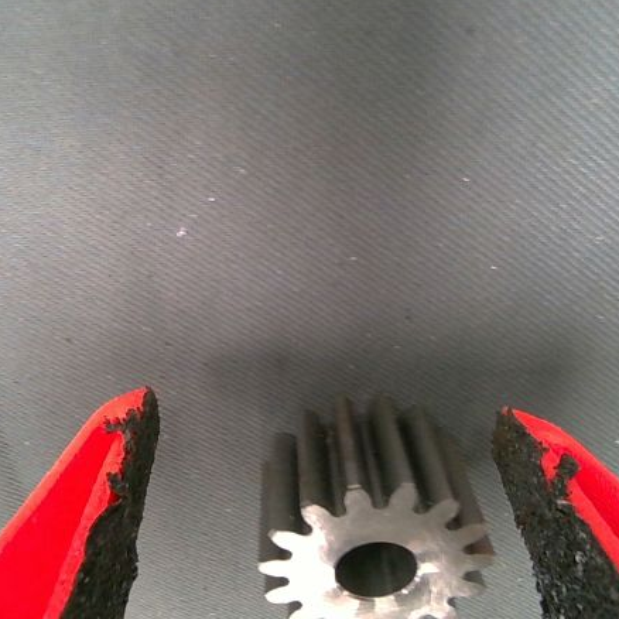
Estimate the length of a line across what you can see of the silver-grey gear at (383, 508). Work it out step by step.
Actual size ≈ 3.7 cm
Edge pixels: (263, 508), (478, 508)
Apparent size = 478 − 263 = 215 px
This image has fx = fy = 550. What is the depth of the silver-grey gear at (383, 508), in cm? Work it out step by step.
Depth = focal length × actual size / apparent size = 550 × 3.7 / 215 = 9.5 cm
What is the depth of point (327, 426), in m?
0.111
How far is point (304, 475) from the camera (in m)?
0.095
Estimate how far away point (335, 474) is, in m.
0.097
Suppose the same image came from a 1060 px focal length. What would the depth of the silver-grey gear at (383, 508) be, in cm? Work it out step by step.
Depth = focal length × actual size / apparent size = 1060 × 3.7 / 215 = 18.2 cm
